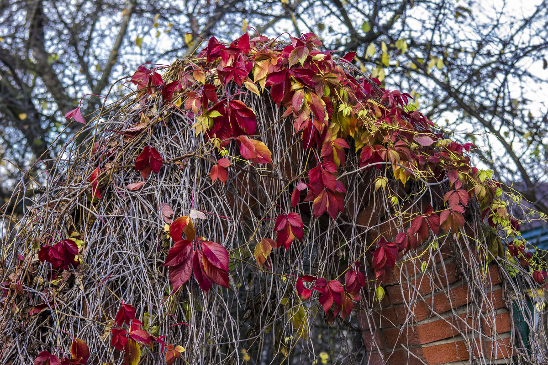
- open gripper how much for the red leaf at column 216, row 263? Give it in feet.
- roughly 0.2 feet
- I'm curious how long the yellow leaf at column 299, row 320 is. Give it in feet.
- roughly 0.3 feet
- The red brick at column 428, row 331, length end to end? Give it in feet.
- roughly 0.8 feet
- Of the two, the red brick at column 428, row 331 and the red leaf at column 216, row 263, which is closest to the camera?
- the red leaf
